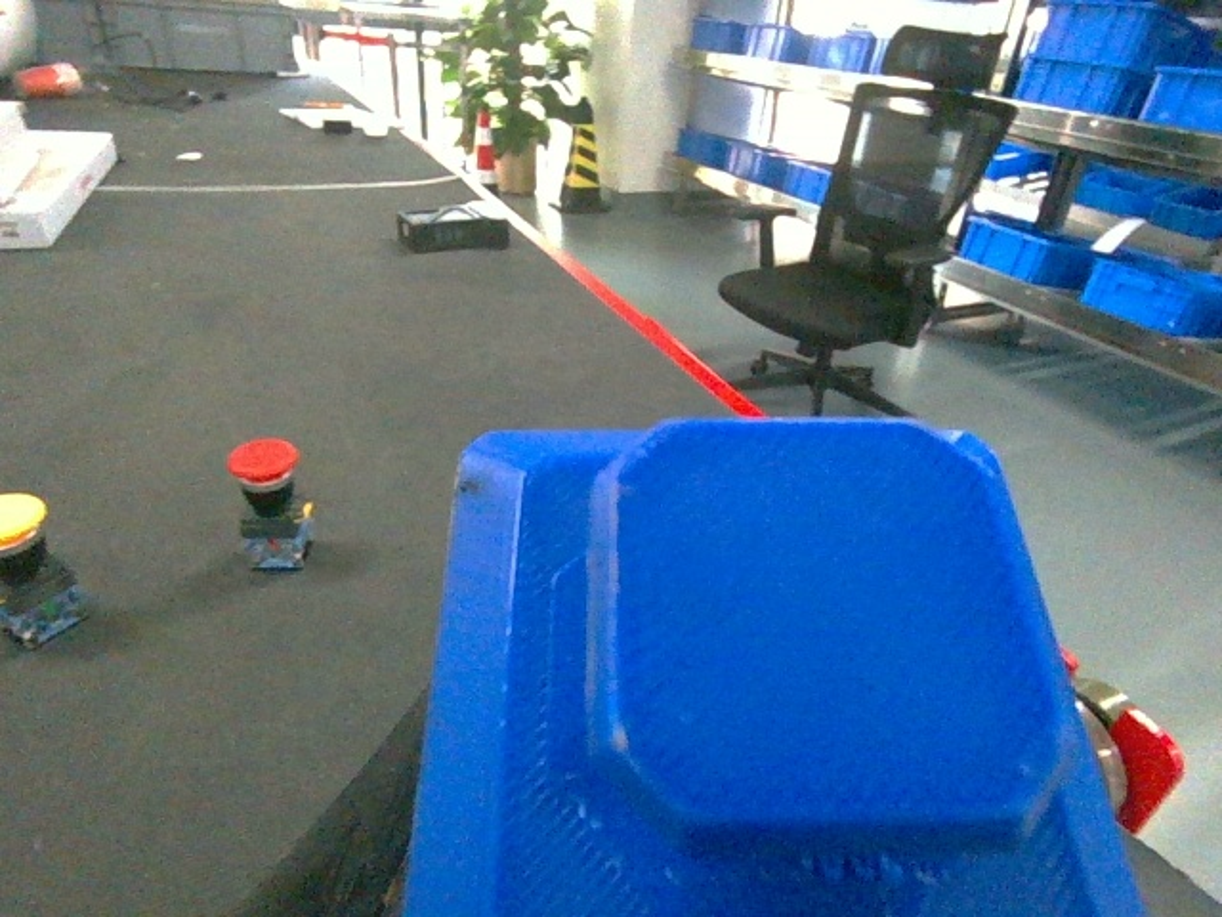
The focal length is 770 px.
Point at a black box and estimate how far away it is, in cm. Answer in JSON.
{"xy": [453, 228], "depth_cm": 107.7}
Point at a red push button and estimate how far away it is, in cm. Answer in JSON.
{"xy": [270, 501], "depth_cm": 46.3}
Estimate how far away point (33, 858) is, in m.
0.33
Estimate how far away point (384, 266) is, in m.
1.02
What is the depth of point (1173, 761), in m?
0.44
